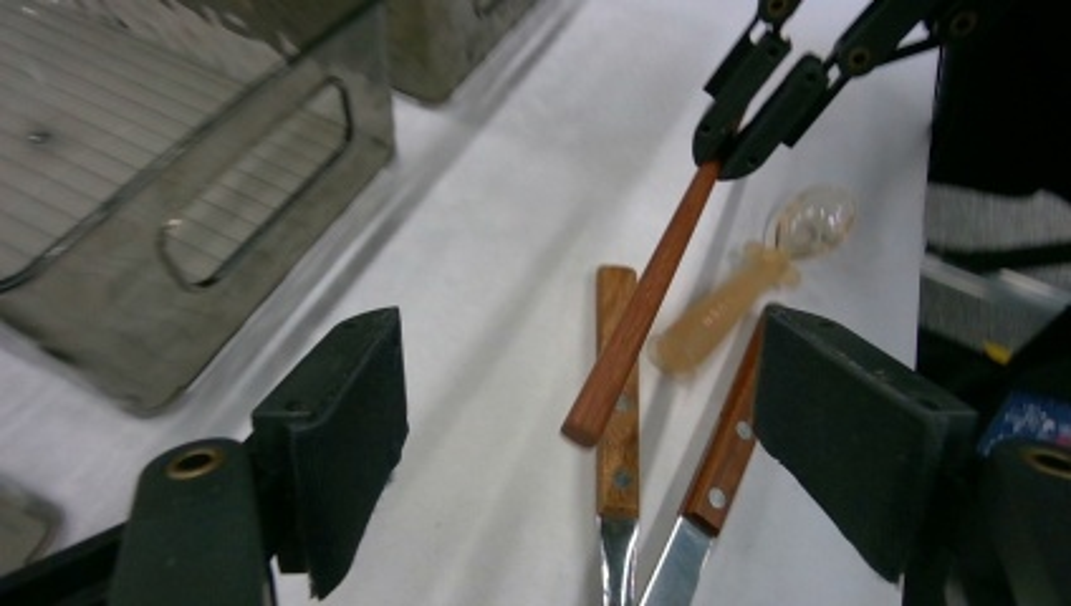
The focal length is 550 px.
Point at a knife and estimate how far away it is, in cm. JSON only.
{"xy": [718, 473], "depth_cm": 17.8}
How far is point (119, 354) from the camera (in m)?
0.150
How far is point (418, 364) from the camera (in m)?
0.199
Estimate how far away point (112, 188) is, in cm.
22.0
